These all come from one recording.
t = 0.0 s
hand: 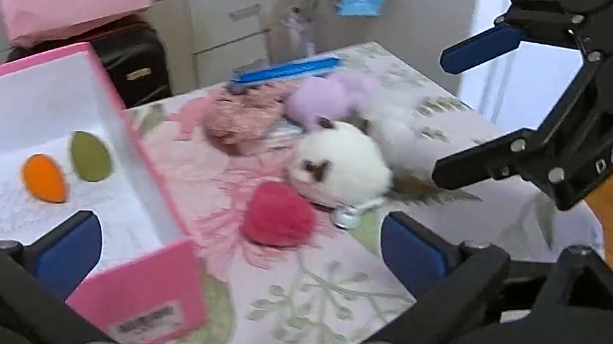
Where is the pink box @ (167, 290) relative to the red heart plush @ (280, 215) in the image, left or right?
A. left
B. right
A.
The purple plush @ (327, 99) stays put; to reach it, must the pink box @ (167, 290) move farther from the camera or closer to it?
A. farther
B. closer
A.
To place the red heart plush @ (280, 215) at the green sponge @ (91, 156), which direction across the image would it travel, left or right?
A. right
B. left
B.
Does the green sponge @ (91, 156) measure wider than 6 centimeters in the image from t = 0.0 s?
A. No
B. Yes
A.
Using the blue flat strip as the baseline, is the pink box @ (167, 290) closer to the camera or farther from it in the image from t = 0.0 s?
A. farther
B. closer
B.
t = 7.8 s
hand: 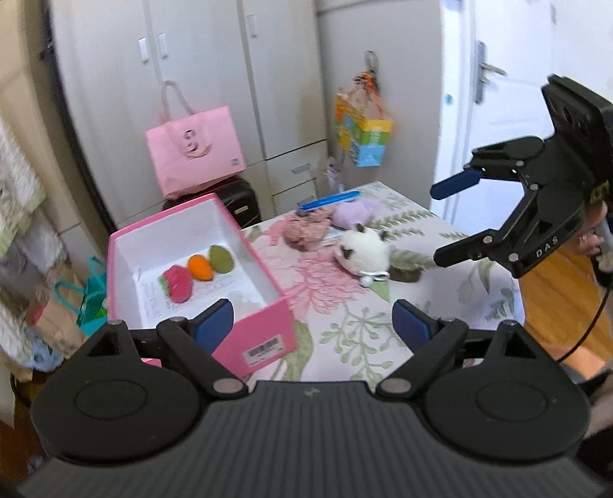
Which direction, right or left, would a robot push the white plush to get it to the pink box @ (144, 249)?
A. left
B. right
A.
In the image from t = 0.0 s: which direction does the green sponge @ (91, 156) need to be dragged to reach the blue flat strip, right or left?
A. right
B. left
A.
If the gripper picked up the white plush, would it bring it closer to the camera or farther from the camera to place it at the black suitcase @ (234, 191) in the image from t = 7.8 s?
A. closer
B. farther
B.
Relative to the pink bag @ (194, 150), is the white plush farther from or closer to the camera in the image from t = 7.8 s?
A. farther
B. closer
B.
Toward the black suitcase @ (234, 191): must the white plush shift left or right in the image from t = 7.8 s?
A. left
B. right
A.
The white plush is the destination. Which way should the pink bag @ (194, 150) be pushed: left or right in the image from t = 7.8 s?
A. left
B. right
B.
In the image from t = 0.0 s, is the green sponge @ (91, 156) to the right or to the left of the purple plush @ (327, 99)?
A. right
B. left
B.
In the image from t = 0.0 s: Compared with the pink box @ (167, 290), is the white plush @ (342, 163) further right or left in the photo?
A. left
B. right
B.
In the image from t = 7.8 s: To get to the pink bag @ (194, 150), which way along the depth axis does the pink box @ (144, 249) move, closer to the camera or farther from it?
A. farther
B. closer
A.
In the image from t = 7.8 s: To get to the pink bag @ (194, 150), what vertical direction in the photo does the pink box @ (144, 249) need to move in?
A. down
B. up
B.
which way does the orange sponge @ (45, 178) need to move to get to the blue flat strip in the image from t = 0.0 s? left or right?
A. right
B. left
A.
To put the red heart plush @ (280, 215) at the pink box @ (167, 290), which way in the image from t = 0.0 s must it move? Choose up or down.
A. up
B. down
B.
